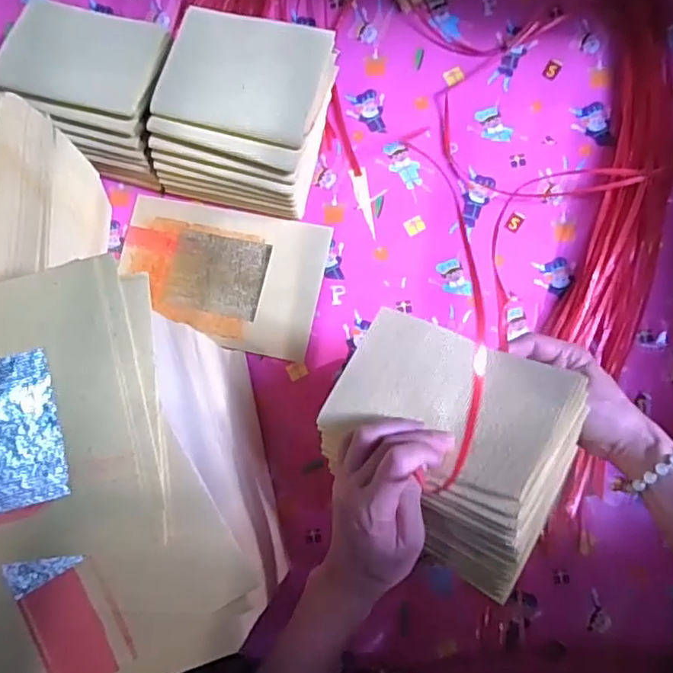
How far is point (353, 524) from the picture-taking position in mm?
383

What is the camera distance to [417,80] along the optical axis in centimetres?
66.6

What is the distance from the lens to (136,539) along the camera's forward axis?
33.0 cm

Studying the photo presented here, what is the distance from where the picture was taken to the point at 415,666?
0.56m

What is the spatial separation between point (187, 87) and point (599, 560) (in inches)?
24.11

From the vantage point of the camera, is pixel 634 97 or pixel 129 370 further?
pixel 634 97

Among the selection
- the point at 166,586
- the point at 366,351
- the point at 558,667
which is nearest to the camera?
the point at 166,586

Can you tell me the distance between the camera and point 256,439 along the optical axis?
584 mm

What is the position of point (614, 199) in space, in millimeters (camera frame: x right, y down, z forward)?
(286, -141, 600)

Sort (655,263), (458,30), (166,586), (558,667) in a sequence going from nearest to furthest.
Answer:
1. (166,586)
2. (558,667)
3. (655,263)
4. (458,30)

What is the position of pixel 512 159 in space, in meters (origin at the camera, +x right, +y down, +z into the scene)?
(0.194, -0.194, 0.642)

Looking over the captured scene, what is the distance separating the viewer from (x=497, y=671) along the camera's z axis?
542 mm

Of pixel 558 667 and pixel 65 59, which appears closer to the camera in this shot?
pixel 558 667

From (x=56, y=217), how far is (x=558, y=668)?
0.61 m

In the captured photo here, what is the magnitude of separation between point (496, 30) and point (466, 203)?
0.20 m

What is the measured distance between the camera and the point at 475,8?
26.33 inches

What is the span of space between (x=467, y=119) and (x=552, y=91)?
0.321 ft

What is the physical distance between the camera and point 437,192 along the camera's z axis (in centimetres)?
64.5

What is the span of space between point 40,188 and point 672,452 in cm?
52.7

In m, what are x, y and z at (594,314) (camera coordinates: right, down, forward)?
(0.262, -0.022, 0.587)

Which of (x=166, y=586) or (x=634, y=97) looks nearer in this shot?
(x=166, y=586)

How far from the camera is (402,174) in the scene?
65.1cm
